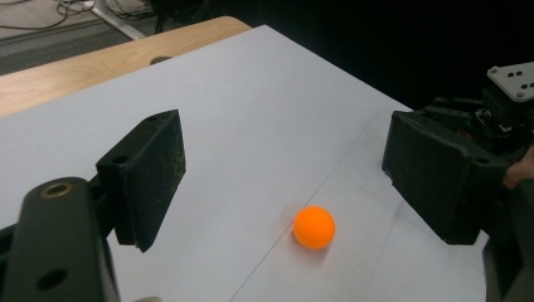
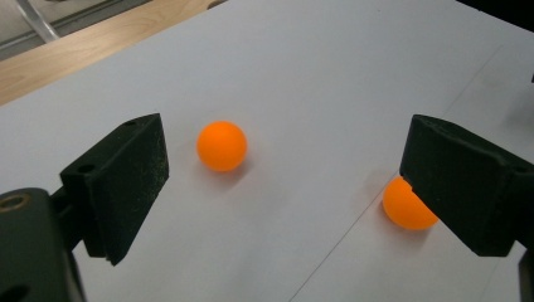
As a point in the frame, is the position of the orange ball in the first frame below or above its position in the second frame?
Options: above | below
below
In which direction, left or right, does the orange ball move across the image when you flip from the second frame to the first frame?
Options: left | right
right
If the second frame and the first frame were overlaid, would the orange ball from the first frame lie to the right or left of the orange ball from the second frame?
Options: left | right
right
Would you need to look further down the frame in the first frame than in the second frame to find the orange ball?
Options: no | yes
yes
